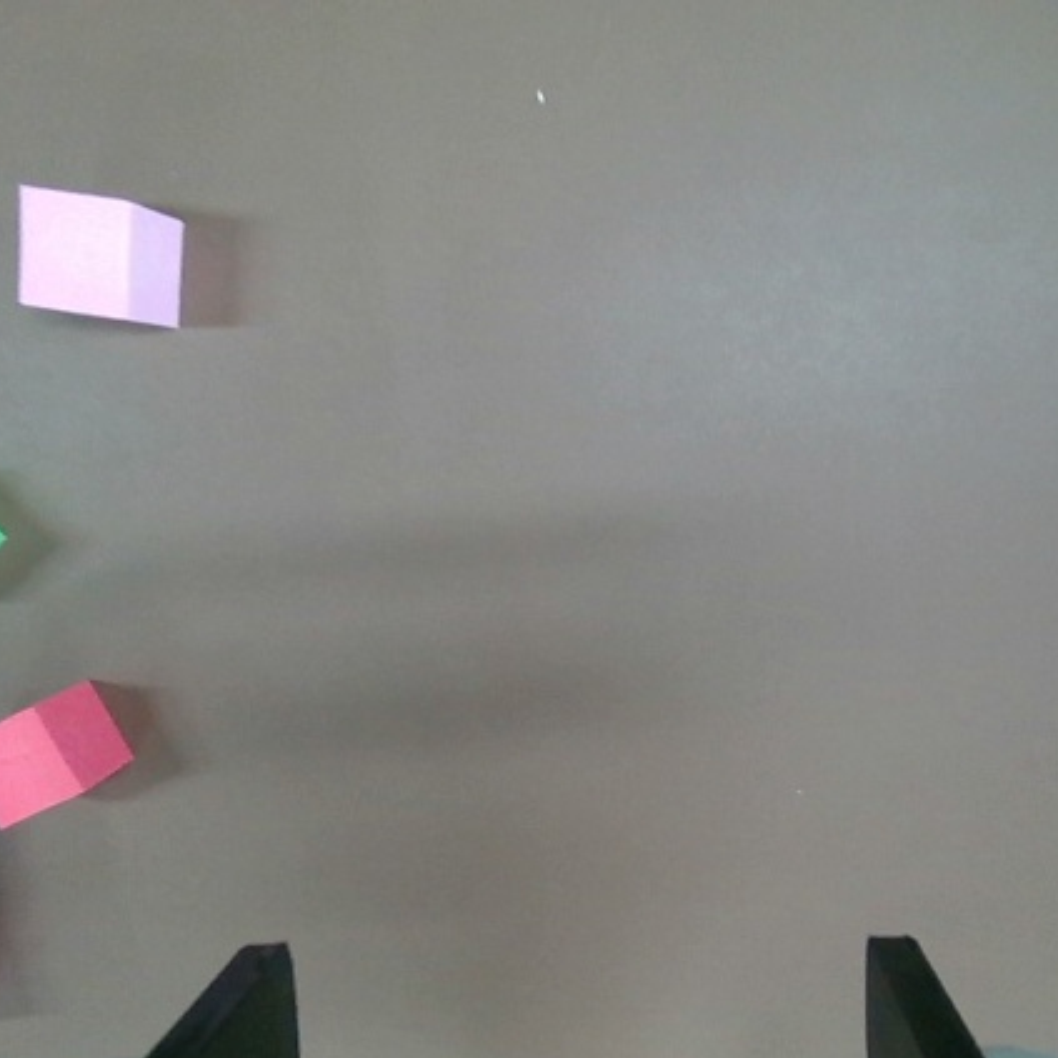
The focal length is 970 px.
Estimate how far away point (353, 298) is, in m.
0.58
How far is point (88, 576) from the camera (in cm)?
61.6
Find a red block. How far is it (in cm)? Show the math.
Position in the image: (43, 756)
Opposite edges: (21, 711), (64, 801)
Apparent span = √((64 - 21)² + (801 - 711)²) = 100 px
Real span ≈ 6.0 cm
Depth = focal length × real span / apparent span = 970 × 6.0 / 100 = 58.2 cm
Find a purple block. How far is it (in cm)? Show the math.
Position in the image: (98, 256)
Opposite edges: (91, 313), (108, 199)
Apparent span = √((108 - 91)² + (313 - 199)²) = 115 px
Real span ≈ 6.1 cm
Depth = focal length × real span / apparent span = 970 × 6.1 / 115 = 51.5 cm
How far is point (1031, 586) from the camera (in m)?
0.61
